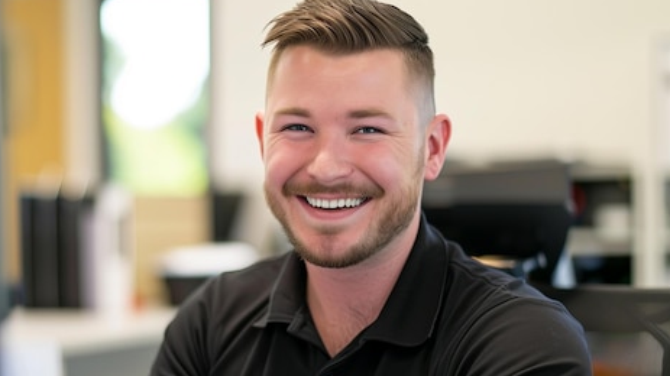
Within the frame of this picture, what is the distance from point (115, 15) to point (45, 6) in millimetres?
2468

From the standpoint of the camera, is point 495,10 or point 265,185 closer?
point 265,185

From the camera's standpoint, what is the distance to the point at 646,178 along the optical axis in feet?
11.5

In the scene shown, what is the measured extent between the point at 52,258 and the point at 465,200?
1.50 metres

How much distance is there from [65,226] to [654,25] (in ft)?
7.23

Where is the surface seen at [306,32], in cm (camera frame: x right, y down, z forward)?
(-3, -15, 91)

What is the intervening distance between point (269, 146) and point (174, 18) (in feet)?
7.80

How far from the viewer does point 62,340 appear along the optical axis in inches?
81.0

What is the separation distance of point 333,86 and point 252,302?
35cm

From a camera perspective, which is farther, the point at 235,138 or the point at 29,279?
the point at 235,138

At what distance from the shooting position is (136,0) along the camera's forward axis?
8.23 feet

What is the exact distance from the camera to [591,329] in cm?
116

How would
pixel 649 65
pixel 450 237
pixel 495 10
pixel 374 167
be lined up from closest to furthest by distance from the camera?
pixel 374 167 → pixel 450 237 → pixel 495 10 → pixel 649 65

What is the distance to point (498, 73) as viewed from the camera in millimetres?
4087

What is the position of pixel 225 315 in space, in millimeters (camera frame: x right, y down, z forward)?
(-135, 157, 1154)

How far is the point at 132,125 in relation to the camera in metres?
5.06

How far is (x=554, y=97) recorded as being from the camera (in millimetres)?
4154

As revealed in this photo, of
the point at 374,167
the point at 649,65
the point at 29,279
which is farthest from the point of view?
the point at 649,65

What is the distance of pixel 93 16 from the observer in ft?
17.0

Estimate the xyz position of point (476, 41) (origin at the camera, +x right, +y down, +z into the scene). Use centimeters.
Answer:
(41, -43, 275)

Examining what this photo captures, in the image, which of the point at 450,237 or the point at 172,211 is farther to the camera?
the point at 172,211

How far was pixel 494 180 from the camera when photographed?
1444mm

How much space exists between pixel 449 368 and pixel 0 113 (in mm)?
830
